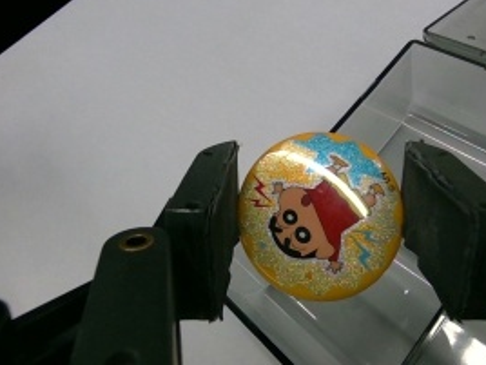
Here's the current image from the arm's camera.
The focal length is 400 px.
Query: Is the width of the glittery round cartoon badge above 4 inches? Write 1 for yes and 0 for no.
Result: 0
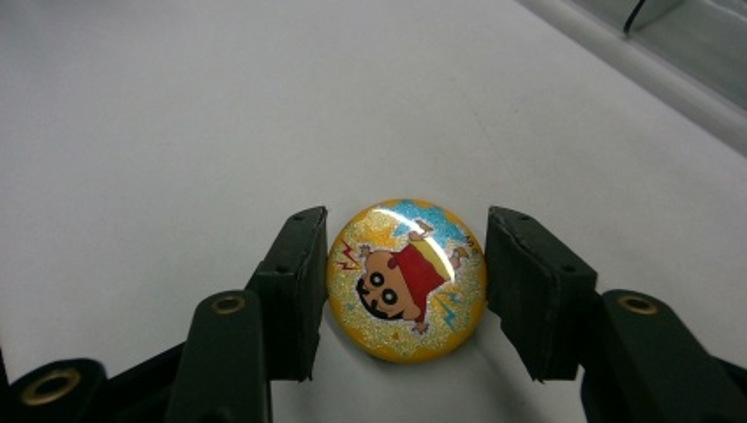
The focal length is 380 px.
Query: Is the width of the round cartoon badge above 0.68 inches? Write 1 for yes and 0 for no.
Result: 1
